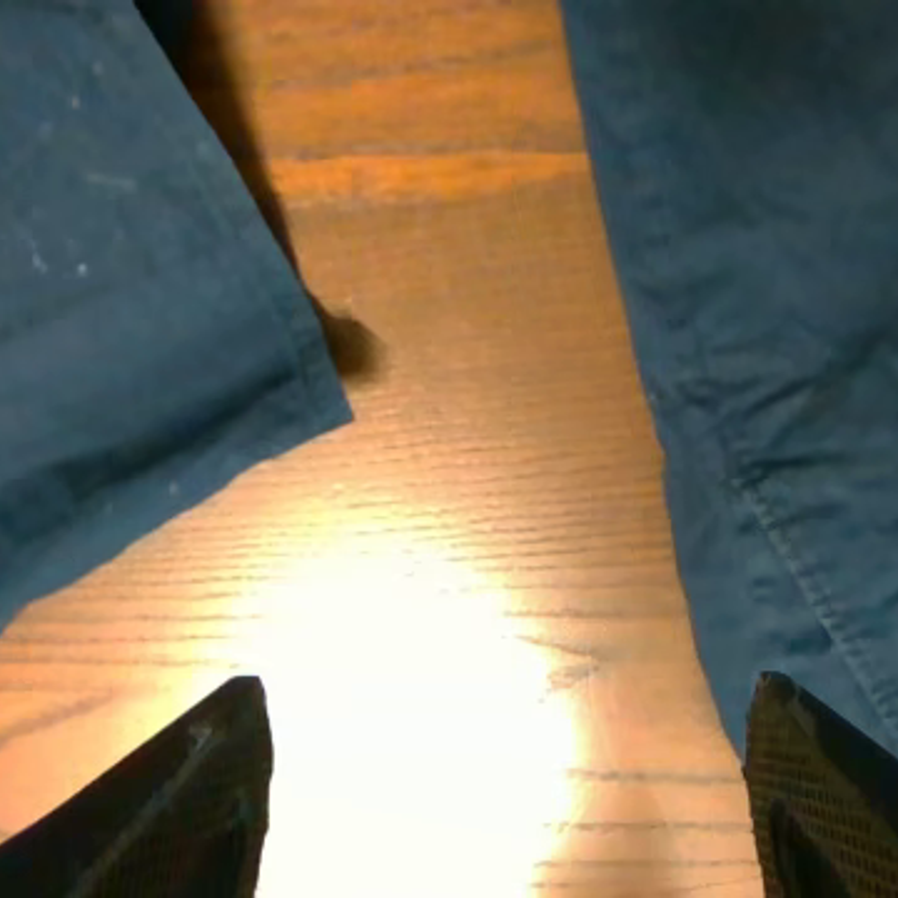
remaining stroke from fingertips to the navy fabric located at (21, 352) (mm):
222
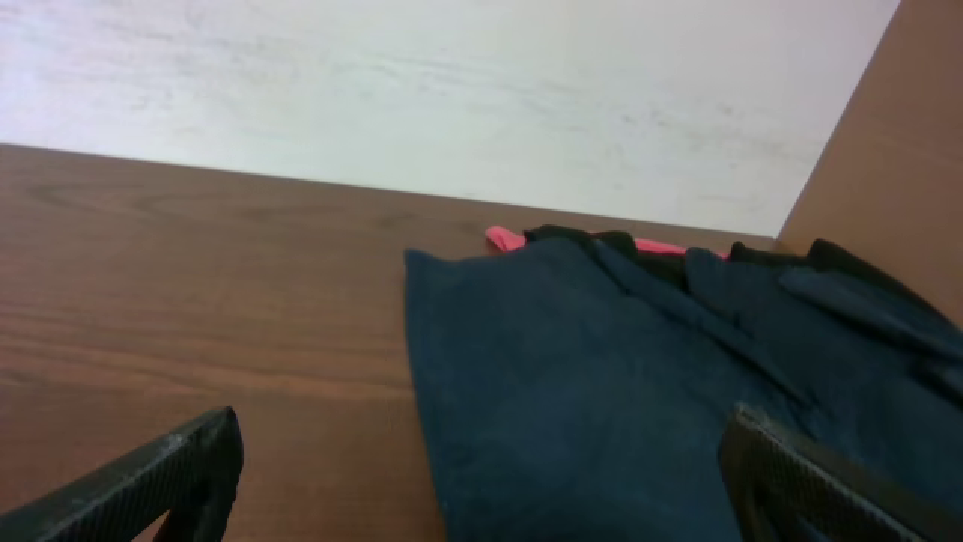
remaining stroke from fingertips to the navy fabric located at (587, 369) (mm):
221
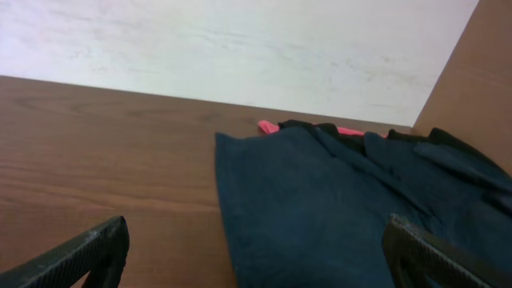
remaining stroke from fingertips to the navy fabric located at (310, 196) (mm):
221
